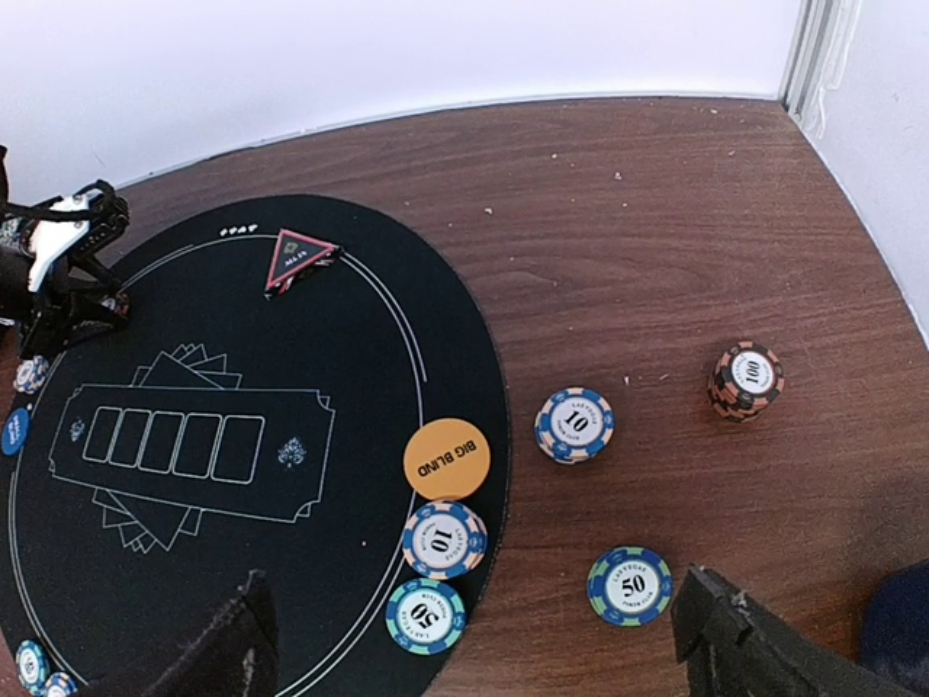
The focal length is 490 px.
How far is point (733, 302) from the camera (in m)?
0.30
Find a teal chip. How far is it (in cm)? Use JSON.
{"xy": [424, 614], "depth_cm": 21.7}
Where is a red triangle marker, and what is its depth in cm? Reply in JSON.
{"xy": [298, 260], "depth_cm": 35.6}
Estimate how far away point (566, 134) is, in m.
0.41
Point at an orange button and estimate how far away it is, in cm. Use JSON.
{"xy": [447, 459], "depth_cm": 26.6}
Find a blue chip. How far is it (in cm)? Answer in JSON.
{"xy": [443, 539], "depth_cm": 23.4}
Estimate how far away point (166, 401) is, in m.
0.32
